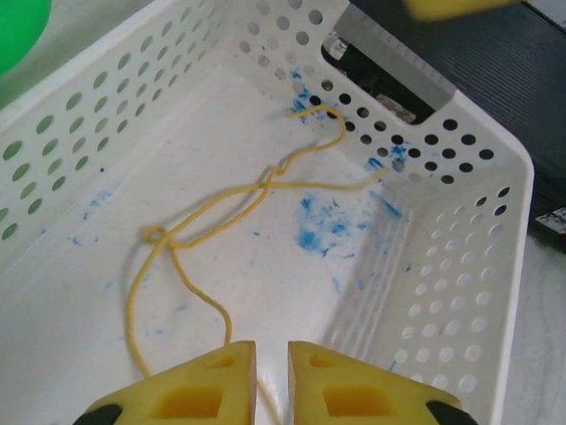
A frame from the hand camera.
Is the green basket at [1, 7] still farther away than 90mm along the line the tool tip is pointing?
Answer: no
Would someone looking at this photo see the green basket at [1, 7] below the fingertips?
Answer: no
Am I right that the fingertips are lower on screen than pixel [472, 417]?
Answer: no
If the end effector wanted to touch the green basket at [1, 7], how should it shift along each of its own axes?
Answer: left: 3in; up: 3in; forward: 3in
